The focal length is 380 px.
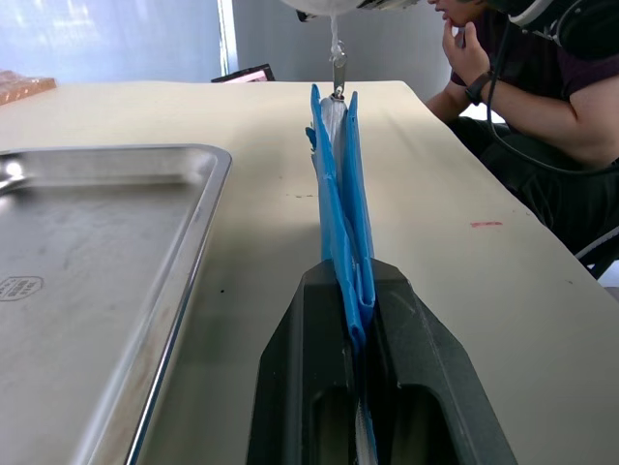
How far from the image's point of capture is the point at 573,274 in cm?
19.6

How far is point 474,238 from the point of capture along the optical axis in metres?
0.227

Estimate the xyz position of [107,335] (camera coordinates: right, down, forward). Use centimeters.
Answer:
(-8.9, 4.6, 16.4)

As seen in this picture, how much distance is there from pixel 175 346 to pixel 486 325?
0.135 m

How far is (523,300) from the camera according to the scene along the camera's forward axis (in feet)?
0.593

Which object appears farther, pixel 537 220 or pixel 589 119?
pixel 589 119

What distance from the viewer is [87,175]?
0.997 ft

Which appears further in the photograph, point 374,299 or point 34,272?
point 34,272

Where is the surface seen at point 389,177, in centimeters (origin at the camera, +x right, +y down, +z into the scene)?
(6.2, -4.2, 30.3)

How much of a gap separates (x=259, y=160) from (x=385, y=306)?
0.272m

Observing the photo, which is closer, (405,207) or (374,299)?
(374,299)

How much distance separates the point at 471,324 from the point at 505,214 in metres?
0.114

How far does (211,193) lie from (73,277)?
3.51 inches

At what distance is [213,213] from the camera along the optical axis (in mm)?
216

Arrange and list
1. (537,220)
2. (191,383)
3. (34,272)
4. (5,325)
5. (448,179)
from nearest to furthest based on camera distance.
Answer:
(191,383), (5,325), (34,272), (537,220), (448,179)

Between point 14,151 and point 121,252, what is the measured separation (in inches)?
6.64

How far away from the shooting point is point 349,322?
0.066 m

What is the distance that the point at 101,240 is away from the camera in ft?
0.758

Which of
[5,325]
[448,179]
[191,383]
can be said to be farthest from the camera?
[448,179]

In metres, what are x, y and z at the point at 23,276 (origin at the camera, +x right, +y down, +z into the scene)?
(-0.156, 0.025, 0.204)

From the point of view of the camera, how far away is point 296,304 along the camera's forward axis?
72 mm

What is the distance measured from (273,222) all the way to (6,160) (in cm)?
22.9

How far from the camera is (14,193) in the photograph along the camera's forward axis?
0.290 metres
